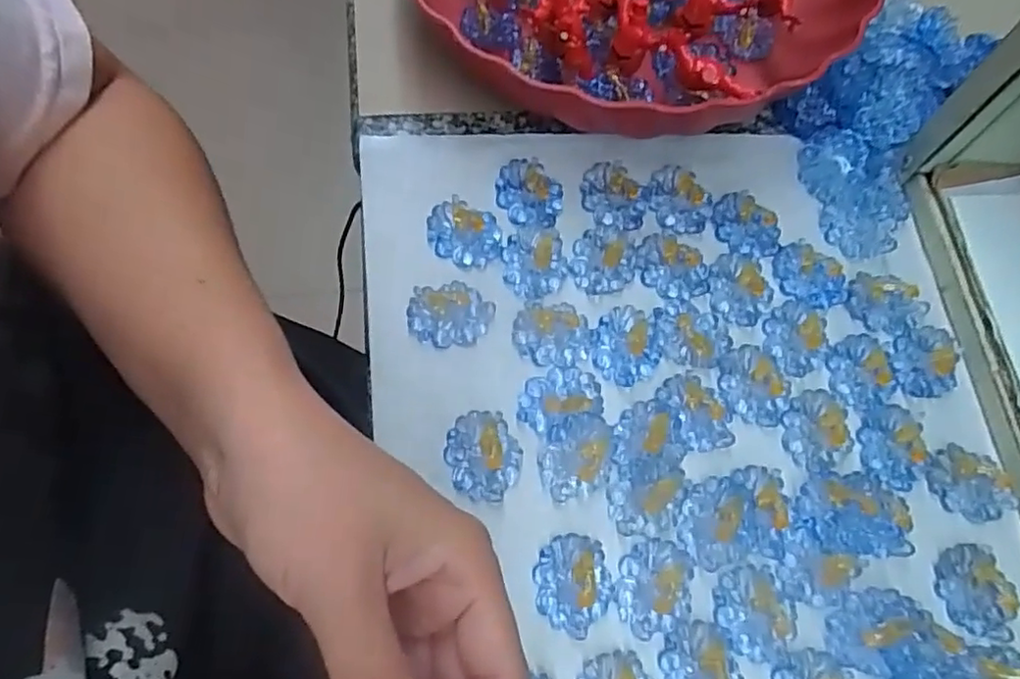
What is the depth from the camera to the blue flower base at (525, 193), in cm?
30.8
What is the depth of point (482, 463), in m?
0.264
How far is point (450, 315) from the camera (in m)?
0.280
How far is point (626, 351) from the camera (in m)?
0.284
